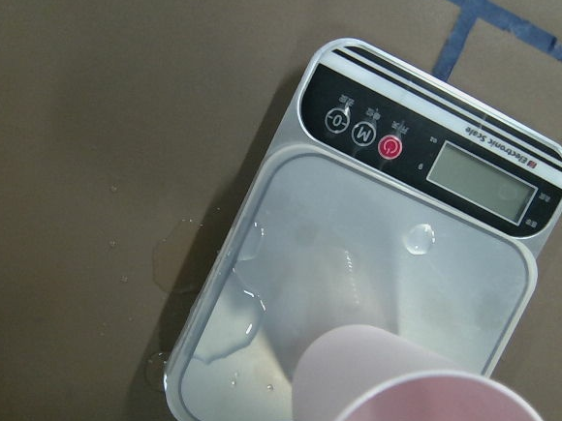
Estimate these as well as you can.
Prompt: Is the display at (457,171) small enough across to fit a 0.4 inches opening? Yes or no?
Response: No

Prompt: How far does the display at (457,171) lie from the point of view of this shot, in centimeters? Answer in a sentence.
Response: Along the camera's viewing axis, the display at (457,171) is 22.3 centimeters out.

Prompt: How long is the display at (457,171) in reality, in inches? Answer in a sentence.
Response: Measured along its longest side, the display at (457,171) is about 2.1 inches.

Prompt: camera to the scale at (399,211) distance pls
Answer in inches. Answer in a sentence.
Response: The scale at (399,211) appears at a camera distance of 8.3 inches.

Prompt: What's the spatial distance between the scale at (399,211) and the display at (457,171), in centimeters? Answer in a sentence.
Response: The 3D distance between the scale at (399,211) and the display at (457,171) comes to 4.0 centimeters.

